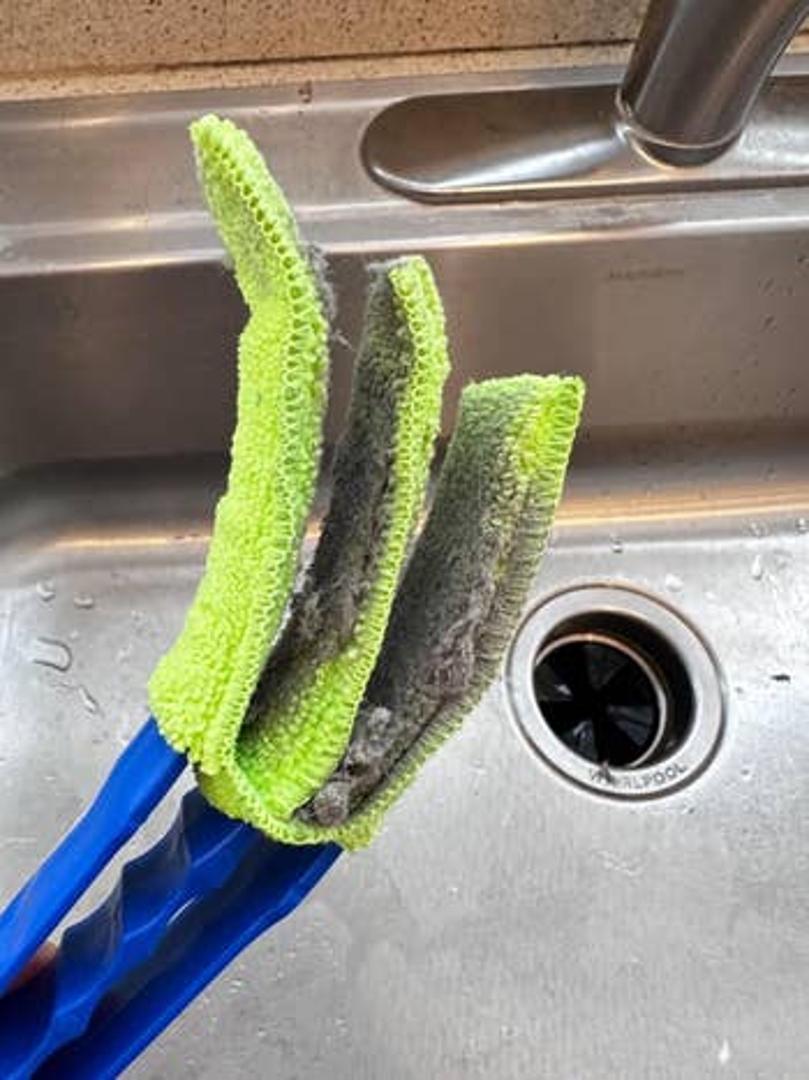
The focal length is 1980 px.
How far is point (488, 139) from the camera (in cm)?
85.8
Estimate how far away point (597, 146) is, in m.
0.860
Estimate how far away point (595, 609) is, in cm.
91.6
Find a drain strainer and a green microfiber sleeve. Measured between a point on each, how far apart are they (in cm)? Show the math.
Drain strainer: at (615, 692), depth ≈ 89.6 cm
Green microfiber sleeve: at (366, 581), depth ≈ 50.7 cm
Offset across the image ≈ 12.1 cm
Depth offset = 89.6 − 50.7 = 38.9 cm
Straight-line distance = √(offset across the image² + depth offset²) = √(12.1² + 38.9²) = 40.7 cm
